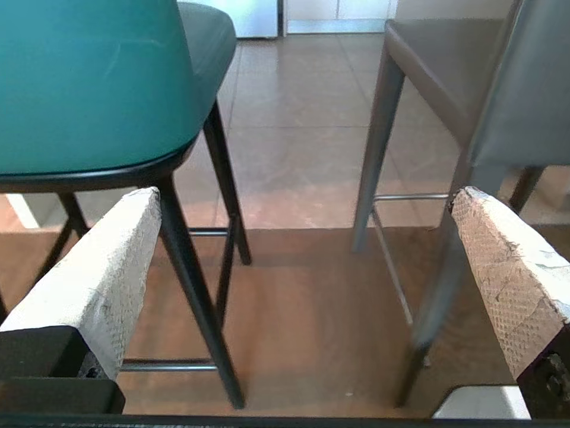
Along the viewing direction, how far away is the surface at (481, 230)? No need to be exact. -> Depth: 11 centimeters.
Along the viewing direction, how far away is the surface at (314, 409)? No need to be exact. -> Depth: 75 centimeters.
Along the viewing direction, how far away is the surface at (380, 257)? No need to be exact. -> Depth: 104 centimeters.
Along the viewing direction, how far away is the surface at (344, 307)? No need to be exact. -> Depth: 91 centimeters.
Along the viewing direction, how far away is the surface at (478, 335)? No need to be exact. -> Depth: 86 centimeters.
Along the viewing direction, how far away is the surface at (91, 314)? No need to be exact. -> Depth: 7 centimeters.
